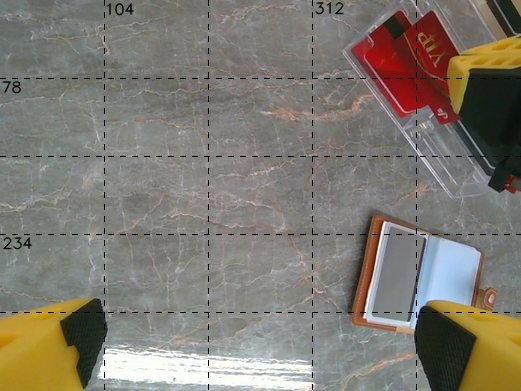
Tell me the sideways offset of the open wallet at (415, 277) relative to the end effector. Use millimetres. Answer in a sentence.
The off-center distance of the open wallet at (415, 277) from the gripper centerline is 154 mm to the right.

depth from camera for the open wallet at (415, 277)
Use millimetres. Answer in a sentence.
Looking through the camera, the open wallet at (415, 277) is about 316 mm away.

